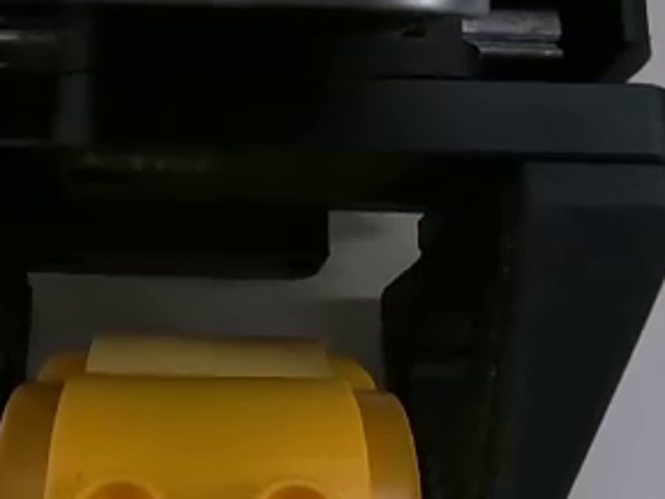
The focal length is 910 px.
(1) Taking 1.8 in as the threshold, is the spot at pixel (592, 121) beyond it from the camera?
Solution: yep
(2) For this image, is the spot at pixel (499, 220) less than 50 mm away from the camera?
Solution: nope
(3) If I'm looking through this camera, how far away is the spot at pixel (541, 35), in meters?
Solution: 0.114 m.
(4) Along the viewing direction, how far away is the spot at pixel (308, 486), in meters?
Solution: It's 0.086 m away.
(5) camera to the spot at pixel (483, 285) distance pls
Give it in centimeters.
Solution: Around 10.2 cm.
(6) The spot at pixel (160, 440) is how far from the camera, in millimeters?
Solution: 90 mm, roughly.
